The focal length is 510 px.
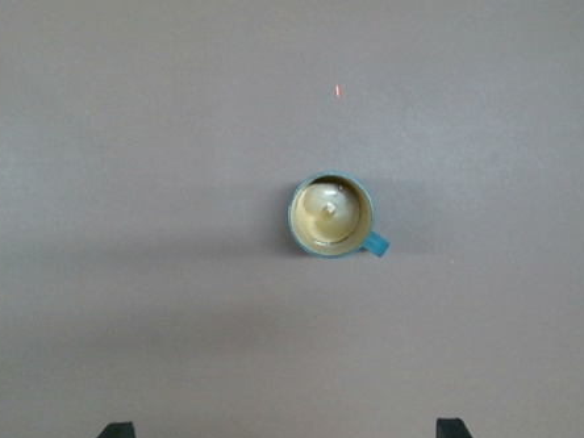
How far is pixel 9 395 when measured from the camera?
1.989 ft

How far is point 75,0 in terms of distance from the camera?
22.57 inches

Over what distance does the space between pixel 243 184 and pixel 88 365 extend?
0.916 ft

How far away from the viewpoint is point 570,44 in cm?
54.3

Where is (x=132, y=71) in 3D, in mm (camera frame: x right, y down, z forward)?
(-174, -161, 574)

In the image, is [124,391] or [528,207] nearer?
[528,207]

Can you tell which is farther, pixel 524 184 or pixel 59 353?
pixel 59 353

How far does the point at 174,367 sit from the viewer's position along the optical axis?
0.592 m

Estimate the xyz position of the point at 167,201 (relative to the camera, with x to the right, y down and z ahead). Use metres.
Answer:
(-0.138, -0.019, 0.581)

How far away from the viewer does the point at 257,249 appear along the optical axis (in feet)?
1.897

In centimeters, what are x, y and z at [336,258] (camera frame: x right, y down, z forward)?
(5.0, 4.5, 57.3)

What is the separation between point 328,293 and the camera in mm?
576

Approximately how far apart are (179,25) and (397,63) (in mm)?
241

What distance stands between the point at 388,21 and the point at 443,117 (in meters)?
0.119

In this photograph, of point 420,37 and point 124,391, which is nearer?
point 420,37

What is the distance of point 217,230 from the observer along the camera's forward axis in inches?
22.82

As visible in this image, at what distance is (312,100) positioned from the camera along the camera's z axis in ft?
1.852

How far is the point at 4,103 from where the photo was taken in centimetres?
58.5

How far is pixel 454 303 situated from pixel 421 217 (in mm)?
105

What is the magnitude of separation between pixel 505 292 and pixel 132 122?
461 millimetres

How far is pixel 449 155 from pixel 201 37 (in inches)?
11.80
